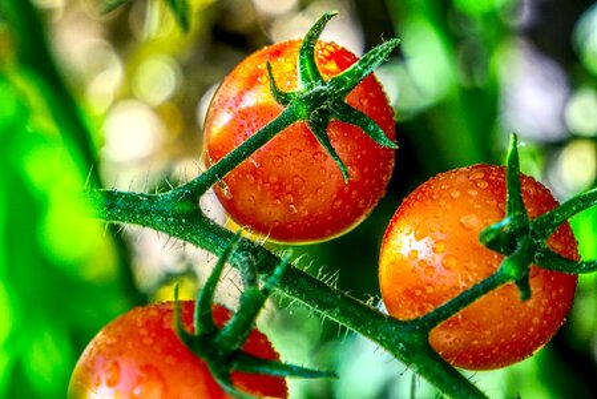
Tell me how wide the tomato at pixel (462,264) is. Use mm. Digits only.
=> 28
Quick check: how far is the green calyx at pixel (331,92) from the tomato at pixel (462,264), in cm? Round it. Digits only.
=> 3
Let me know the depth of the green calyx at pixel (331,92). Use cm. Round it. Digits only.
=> 20
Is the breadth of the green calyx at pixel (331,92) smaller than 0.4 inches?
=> No.
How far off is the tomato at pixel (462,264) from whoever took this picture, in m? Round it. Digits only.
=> 0.20
